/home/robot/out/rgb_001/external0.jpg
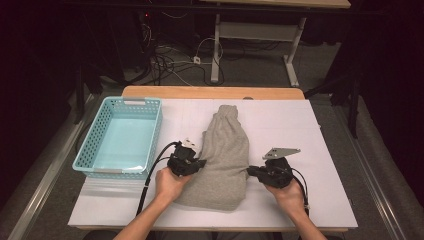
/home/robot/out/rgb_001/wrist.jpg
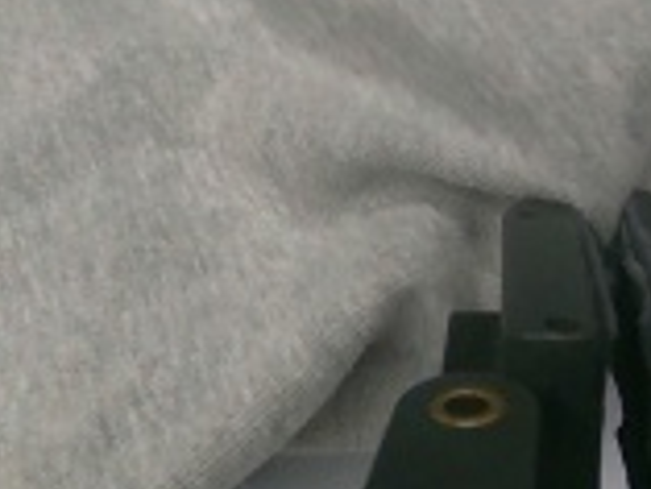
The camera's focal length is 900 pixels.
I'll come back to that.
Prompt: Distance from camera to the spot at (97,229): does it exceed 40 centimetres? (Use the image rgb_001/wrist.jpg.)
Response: no

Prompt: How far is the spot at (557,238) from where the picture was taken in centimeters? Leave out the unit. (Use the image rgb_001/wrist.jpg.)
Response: 10.5

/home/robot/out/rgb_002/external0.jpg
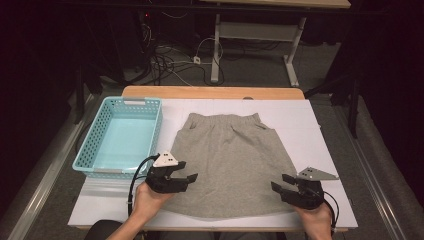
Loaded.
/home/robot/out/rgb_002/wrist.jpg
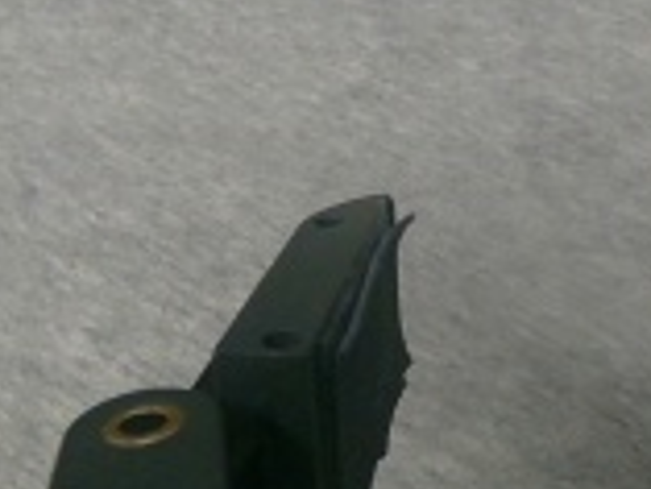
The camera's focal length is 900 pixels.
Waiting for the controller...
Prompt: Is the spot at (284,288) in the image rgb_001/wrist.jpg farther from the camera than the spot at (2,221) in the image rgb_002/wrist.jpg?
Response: no

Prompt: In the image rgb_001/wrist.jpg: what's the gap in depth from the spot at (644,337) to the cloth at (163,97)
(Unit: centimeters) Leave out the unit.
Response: 9.5

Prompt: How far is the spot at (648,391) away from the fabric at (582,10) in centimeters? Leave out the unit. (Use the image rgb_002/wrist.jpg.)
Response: 8.2

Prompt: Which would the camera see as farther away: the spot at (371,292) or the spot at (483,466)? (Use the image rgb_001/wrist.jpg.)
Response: spot at (371,292)

